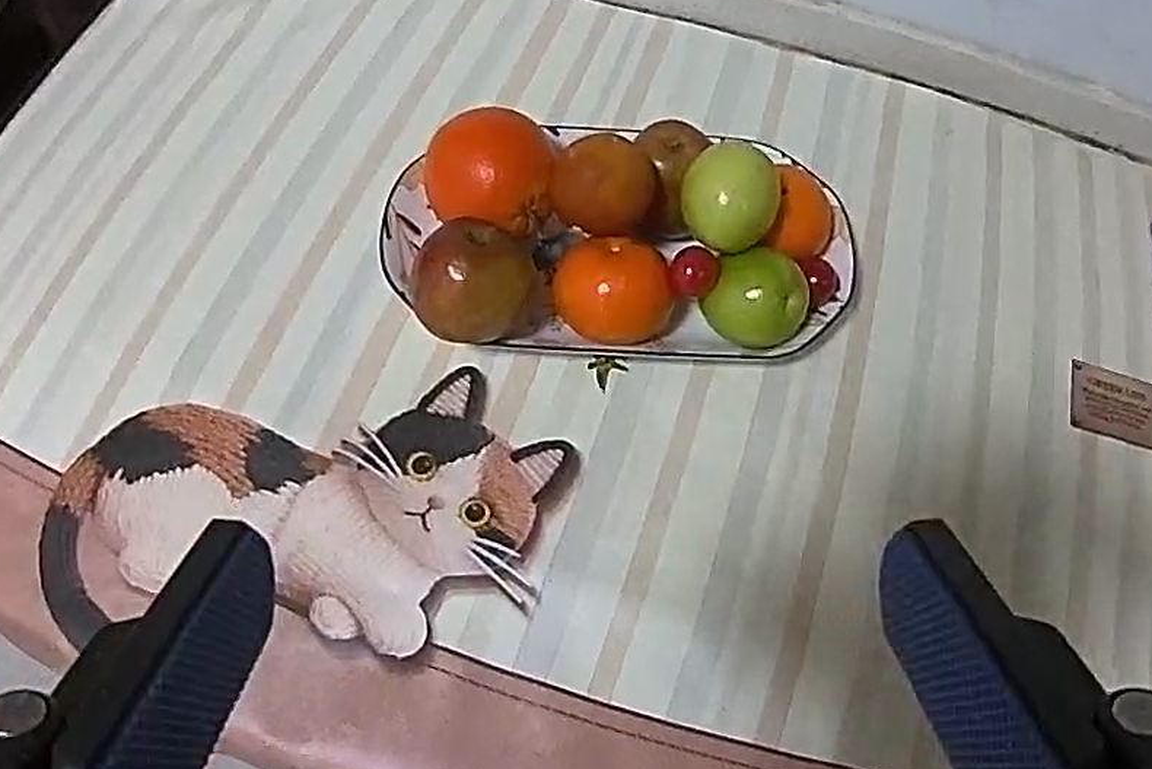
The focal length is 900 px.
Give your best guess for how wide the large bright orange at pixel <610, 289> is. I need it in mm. Maybe 62 mm.
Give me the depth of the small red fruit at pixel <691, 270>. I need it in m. Roughly 0.454 m from the viewpoint.
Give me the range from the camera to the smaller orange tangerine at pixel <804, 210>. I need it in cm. That's 48.8 cm.
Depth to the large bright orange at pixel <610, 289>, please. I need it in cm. That's 45.3 cm.
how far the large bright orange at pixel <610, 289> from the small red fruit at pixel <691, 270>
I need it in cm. That's roughly 4.3 cm.
